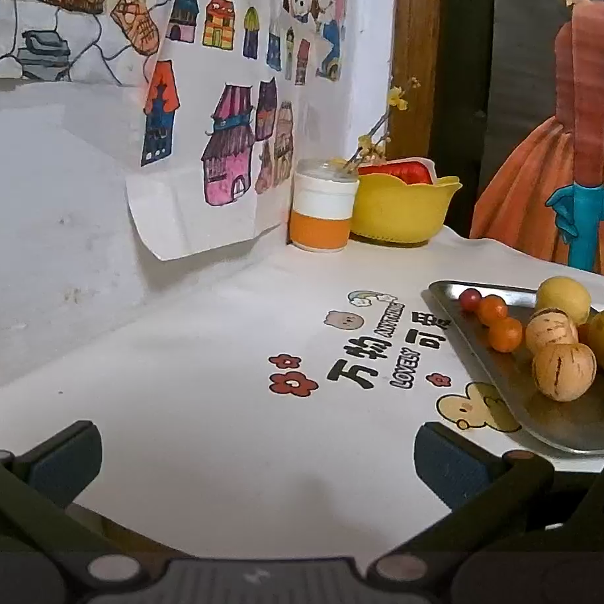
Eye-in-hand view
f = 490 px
If the steel tray at (584, 432) were picked up and set down at the white printed cloth at (226, 431), it would have traveled across the image to the left.
the white-and-orange jar is the destination; in depth from the camera, the steel tray at (584, 432) goes farther
To reach the white printed cloth at (226, 431), the yellow bowl at (405, 208) would have to move horizontally in the image, toward the left.
Sliding the white-and-orange jar over to the steel tray at (584, 432) would move it in the image in this vertical direction: down.
If the steel tray at (584, 432) were picked up and set down at the white-and-orange jar, it would have traveled across the image to the left.
